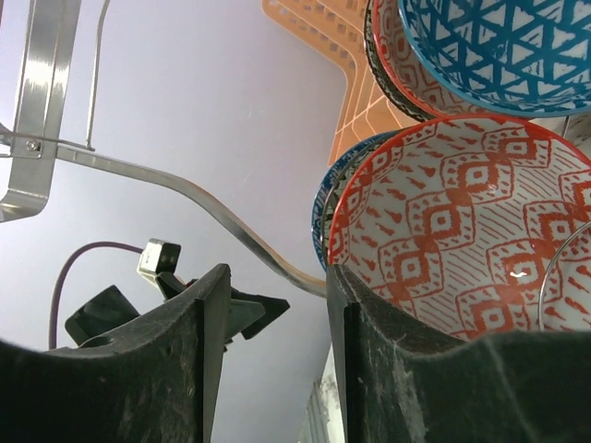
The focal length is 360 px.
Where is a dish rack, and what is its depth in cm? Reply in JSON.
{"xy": [329, 25], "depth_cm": 57.5}
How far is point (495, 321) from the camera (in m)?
0.185
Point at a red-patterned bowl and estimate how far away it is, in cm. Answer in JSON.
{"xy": [452, 221], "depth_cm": 19.7}
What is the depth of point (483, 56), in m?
0.190
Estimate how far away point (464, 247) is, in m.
0.198
